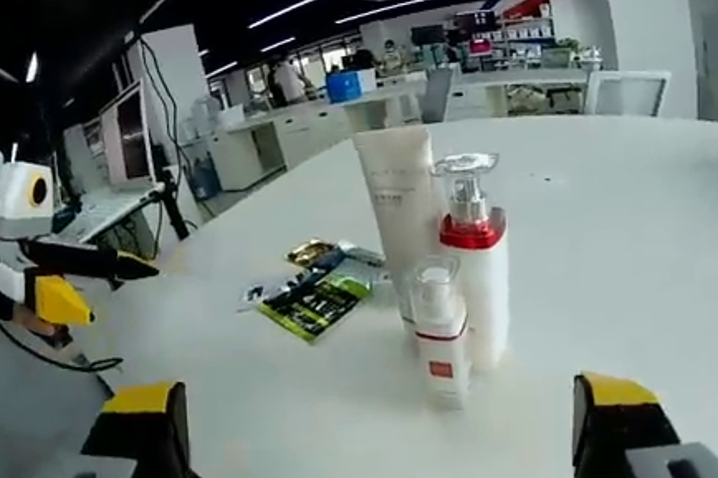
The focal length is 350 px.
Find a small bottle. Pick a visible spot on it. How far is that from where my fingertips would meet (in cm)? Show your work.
Where the fingertips would meet: pixel (407, 371), depth ≈ 12.8 cm
Small bottle: pixel (439, 308), depth ≈ 18.6 cm
Ahead = object depth - fingertip depth = 18.6 - 12.8 = 5.8 cm
Right of the fingertips ≈ 2.2 cm
Down from the fingertips ≈ -1.2 cm
Total distance = √(ahead² + right² + down²) = √(5.8² + 2.2² + (-1.2)²) = 6.3 cm
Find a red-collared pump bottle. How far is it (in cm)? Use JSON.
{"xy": [472, 225], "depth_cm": 20.3}
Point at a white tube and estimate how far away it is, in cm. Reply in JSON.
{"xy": [394, 156], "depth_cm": 22.2}
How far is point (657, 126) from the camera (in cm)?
71.3
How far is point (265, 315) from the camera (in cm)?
38.5
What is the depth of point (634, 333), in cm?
23.2
